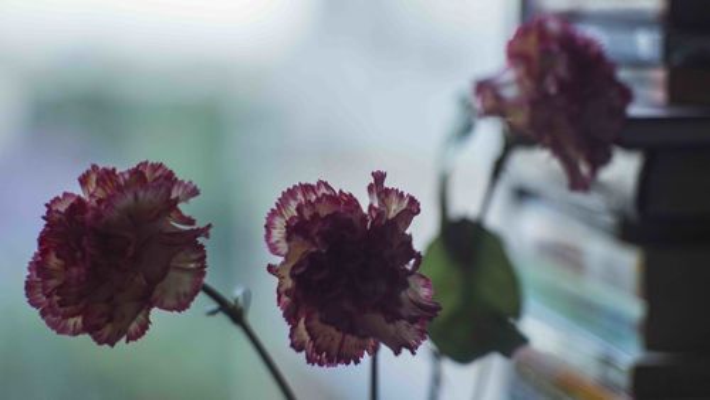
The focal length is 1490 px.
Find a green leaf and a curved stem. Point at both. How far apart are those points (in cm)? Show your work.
Green leaf: pixel (473, 292), depth ≈ 53.1 cm
Curved stem: pixel (494, 178), depth ≈ 54.2 cm
Gap across the image ≈ 4.2 cm
Depth gap = 54.2 − 53.1 = 1.1 cm
Distance = √(gap across the image² + depth gap²) = √(4.2² + 1.1²) = 4.3 cm
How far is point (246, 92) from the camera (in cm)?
66.5
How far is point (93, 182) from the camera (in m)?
0.436
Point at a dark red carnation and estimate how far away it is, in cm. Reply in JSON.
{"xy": [348, 271], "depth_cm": 42.7}
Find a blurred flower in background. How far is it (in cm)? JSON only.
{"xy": [560, 95], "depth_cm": 51.9}
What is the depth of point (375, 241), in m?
0.428
